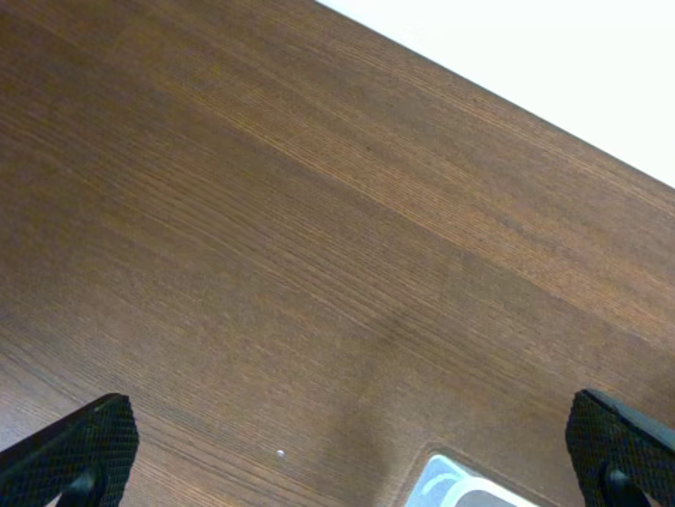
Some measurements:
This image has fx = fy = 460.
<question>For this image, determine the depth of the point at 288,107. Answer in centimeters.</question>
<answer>~42.7 cm</answer>
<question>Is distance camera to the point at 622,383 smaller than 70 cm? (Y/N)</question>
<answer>Y</answer>
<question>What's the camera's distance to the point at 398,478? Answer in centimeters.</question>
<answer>~38.3 cm</answer>
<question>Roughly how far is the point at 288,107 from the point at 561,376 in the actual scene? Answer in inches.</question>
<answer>~13.7 in</answer>
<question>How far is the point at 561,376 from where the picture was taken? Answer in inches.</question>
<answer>~15.8 in</answer>
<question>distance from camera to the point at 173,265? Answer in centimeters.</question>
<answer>~40.2 cm</answer>
